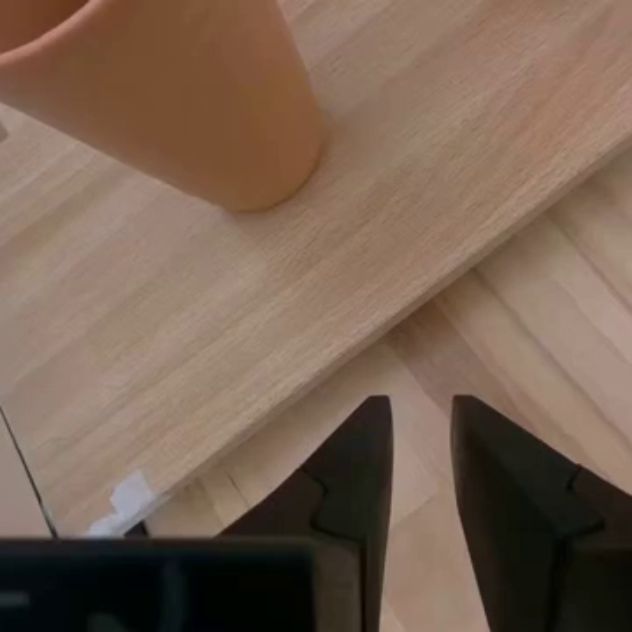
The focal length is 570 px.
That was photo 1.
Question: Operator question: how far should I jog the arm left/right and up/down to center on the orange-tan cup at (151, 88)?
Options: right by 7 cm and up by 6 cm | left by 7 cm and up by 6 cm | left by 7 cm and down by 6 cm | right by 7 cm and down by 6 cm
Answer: left by 7 cm and up by 6 cm

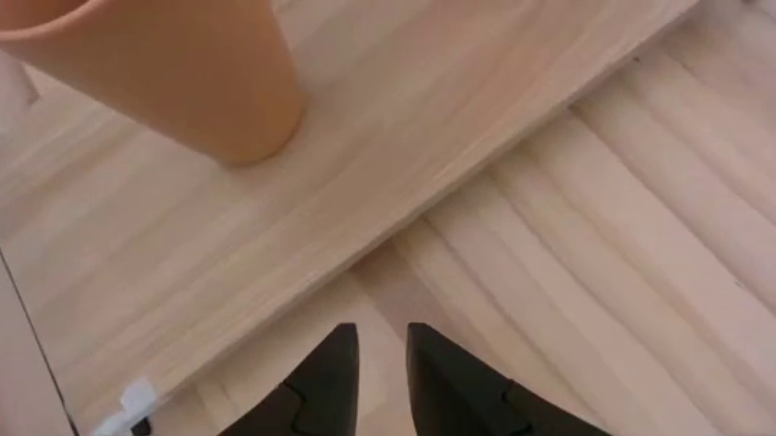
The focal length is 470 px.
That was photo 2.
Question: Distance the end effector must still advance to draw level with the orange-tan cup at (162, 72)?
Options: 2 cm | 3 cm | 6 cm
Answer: 6 cm

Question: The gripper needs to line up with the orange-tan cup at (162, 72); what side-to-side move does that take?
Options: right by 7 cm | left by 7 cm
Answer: left by 7 cm

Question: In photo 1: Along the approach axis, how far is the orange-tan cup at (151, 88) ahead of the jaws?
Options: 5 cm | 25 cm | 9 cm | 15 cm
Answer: 5 cm

